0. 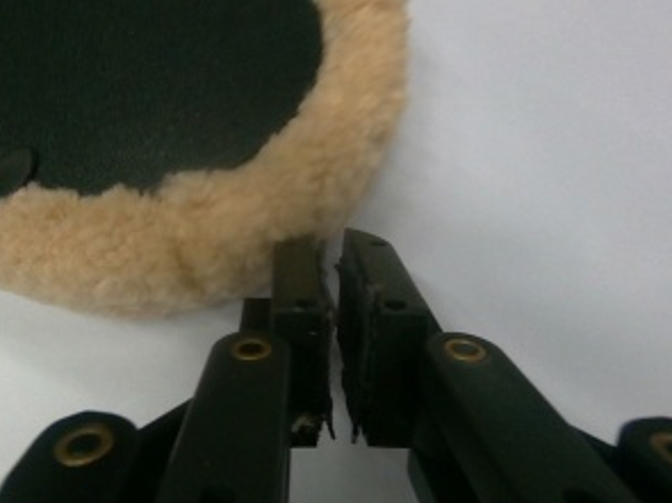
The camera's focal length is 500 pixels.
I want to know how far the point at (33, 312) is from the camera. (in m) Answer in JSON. {"result_m": 0.109}
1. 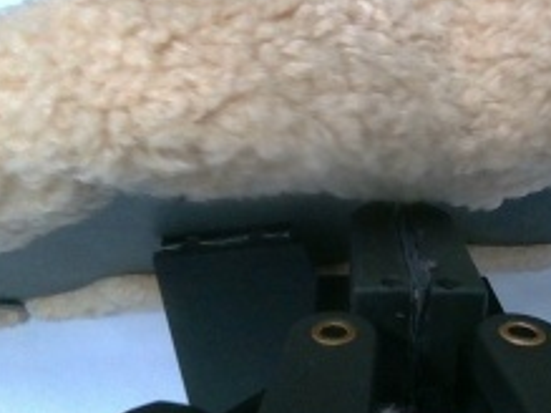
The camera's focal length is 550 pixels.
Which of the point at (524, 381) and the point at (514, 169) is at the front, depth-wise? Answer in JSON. {"result": "point at (524, 381)"}
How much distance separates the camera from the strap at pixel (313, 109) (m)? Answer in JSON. {"result_m": 0.078}
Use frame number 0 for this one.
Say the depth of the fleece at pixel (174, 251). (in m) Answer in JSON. {"result_m": 0.090}
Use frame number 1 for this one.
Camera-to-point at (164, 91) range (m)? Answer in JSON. {"result_m": 0.076}
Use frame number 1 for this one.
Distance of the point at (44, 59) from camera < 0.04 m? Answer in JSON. {"result": false}
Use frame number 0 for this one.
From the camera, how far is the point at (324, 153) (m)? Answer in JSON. {"result_m": 0.103}
